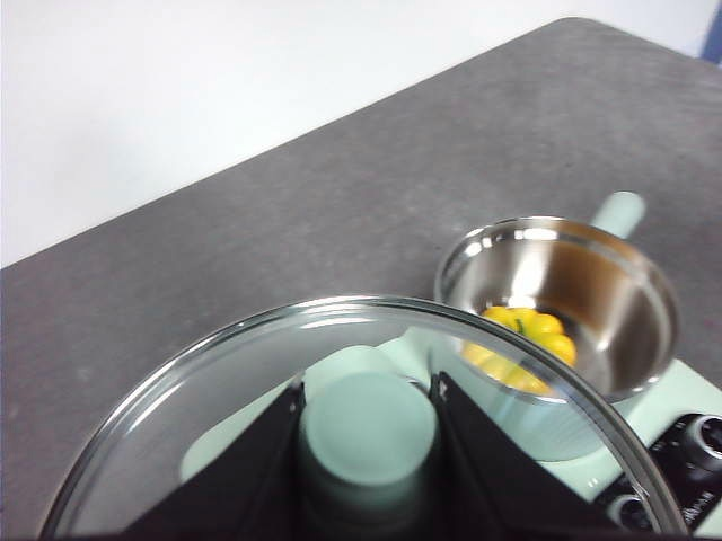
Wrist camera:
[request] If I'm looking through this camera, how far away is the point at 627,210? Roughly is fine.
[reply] Roughly 43 cm.
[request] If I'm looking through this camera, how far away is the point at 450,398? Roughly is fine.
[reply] Roughly 12 cm.
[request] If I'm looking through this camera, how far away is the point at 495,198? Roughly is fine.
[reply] Roughly 62 cm.
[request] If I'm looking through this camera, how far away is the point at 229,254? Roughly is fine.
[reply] Roughly 58 cm.
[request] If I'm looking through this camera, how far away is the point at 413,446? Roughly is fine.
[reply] Roughly 9 cm.
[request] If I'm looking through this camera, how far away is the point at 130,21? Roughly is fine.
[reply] Roughly 52 cm.
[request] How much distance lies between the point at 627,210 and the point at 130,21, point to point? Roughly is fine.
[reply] Best guess: 51 cm.
